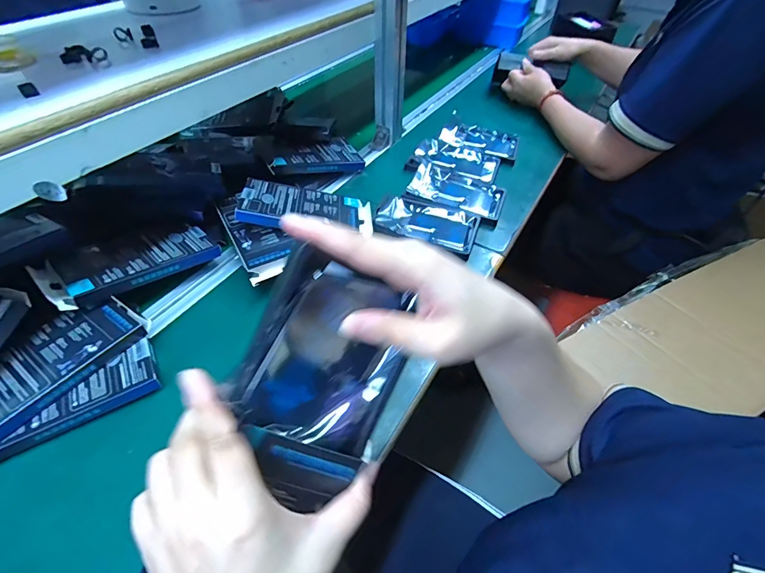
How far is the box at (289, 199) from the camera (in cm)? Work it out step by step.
Endpoints: (238, 198), (372, 223)
True size: about 19.8 cm
Apparent size = sqrt((372 - 238)^2 + (223 - 198)^2) = 136 px
Focal length: about 380 px
Distance from the camera = focal length * true size / apparent size = 380 * 19.8 / 136 = 55.3 cm
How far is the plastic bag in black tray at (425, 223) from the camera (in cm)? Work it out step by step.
Endpoints: (377, 209), (475, 237)
True size: about 15.7 cm
Apparent size = sqrt((475 - 377)^2 + (237 - 209)^2) = 102 px
Distance from the camera = focal length * true size / apparent size = 380 * 15.7 / 102 = 58.5 cm
